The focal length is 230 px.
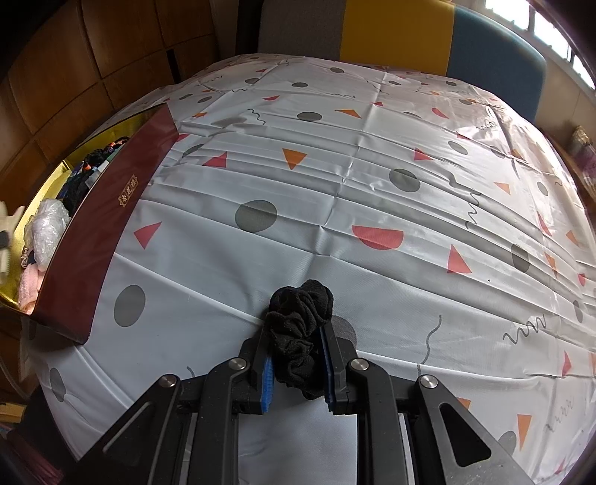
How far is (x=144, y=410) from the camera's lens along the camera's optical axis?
0.163ft

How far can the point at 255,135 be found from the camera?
0.218 m

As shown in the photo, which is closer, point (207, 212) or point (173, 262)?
point (173, 262)

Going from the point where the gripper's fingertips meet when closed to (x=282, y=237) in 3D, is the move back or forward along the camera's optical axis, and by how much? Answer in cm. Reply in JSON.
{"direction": "forward", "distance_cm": 2.2}

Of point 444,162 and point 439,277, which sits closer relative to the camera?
point 439,277

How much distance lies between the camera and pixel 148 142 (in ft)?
0.583

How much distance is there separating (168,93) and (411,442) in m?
0.749

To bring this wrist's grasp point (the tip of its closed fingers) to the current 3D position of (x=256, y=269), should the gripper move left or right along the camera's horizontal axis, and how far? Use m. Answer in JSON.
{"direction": "left", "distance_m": 0.025}

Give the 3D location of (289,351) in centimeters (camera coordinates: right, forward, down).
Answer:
(-0.3, 9.1, 3.8)

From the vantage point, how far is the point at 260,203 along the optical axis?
0.167m

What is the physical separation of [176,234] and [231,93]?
0.316 meters

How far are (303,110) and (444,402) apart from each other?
1.032 ft

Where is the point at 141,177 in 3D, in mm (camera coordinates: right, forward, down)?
(-153, 177, -81)

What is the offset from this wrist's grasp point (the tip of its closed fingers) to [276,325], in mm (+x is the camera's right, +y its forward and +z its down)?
(-10, -30, -8)

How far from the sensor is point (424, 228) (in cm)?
15.4

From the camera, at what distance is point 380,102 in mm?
290

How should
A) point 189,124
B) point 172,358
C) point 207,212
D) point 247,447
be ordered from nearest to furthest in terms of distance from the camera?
point 247,447, point 172,358, point 207,212, point 189,124

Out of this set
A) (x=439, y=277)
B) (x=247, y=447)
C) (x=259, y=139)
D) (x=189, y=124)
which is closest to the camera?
(x=247, y=447)

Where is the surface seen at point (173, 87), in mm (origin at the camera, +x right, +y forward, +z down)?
(-378, 479, -532)

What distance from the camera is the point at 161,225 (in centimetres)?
15.9

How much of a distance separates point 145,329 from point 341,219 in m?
0.153

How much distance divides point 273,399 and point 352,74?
553 millimetres

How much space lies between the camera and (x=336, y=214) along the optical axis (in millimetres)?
161

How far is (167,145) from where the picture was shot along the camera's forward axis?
216 millimetres

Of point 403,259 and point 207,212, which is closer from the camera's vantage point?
point 403,259

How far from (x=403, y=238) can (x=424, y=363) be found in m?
0.086

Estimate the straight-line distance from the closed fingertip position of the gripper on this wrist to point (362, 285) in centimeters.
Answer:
4.4
